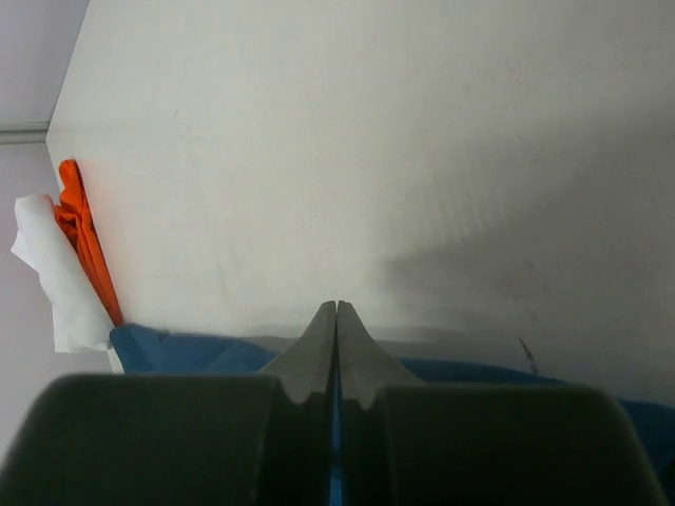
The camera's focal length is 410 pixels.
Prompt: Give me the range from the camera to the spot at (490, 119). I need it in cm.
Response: Approximately 12.8 centimetres.

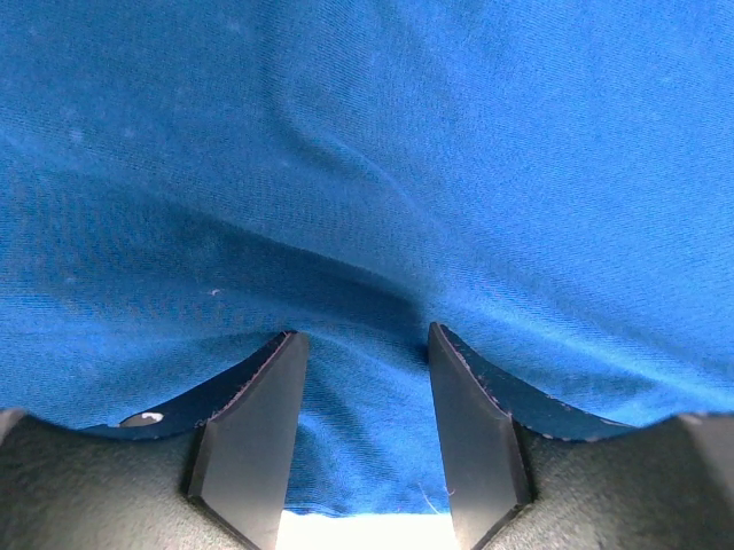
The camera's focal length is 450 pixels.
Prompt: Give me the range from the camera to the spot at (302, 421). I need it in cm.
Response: Approximately 16.4 centimetres.

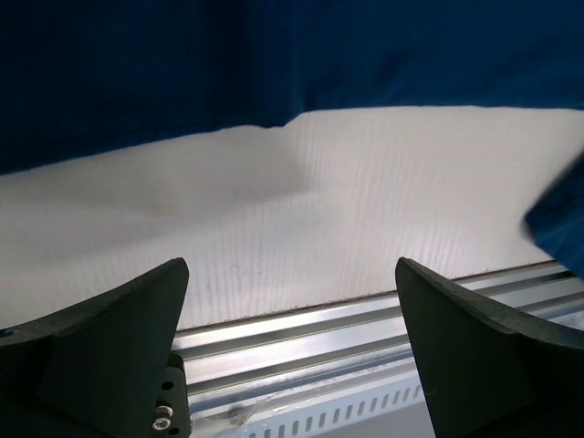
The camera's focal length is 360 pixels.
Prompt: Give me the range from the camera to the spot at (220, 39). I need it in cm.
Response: Approximately 13.6 centimetres.

